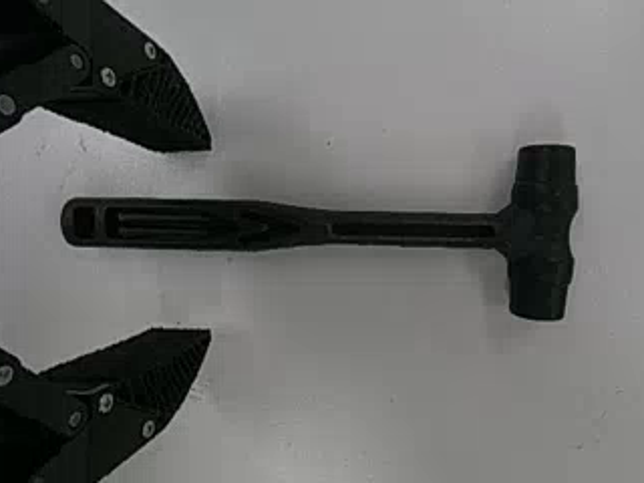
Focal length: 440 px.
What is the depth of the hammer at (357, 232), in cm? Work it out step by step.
Actual span ≈ 20.0 cm
Edges: (63, 232), (568, 232)
Span in pixels = 568 - 63 = 505 px
Depth = focal length · actual span / span in pixels = 440 · 20.0 / 505 = 17.4 cm
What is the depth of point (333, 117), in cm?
18.7
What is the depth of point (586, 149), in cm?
19.0
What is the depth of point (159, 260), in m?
0.191
